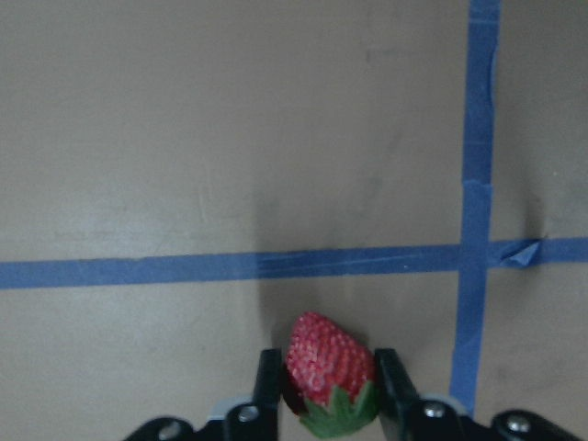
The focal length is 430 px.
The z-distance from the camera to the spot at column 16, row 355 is 15.9 cm.
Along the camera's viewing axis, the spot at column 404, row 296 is 15.6 cm out.
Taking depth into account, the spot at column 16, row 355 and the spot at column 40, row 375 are 1.2 cm apart.
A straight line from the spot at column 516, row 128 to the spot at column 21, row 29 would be 16.4 cm long.
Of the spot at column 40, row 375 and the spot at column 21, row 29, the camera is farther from the spot at column 40, row 375.
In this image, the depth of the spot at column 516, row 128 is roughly 14.3 cm.
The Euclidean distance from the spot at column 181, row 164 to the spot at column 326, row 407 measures 9.3 cm.
